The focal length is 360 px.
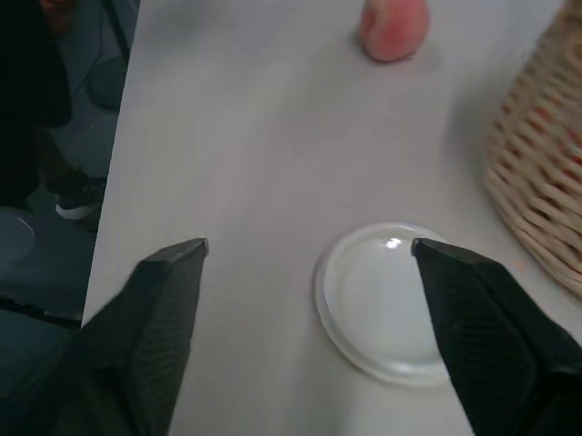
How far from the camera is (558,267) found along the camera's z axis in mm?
184

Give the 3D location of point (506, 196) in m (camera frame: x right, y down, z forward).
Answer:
(0.131, -0.013, 0.210)

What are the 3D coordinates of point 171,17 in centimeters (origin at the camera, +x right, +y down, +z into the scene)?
(-11.2, -19.6, 34.8)

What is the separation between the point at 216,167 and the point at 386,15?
0.183 m

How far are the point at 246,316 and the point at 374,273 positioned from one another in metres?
0.068

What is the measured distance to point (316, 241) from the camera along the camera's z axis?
199mm

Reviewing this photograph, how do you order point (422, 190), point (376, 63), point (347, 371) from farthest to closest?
point (376, 63) > point (422, 190) > point (347, 371)

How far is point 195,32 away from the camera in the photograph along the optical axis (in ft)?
1.091

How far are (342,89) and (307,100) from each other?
0.031 m

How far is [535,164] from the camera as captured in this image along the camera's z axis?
0.193 meters

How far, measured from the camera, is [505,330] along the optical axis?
62 millimetres

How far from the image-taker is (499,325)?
0.209ft

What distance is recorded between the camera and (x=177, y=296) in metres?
0.076

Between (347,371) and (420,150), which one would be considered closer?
(347,371)

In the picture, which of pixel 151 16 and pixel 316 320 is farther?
pixel 151 16

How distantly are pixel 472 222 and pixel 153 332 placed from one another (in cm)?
19.3

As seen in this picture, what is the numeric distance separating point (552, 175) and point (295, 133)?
0.152 meters

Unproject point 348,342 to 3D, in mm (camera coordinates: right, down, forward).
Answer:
(29, 58, 166)

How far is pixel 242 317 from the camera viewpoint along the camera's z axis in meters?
0.173

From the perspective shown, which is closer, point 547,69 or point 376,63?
point 547,69

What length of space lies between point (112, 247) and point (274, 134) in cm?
12.7

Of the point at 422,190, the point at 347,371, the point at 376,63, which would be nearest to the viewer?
the point at 347,371

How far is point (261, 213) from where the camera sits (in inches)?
8.30
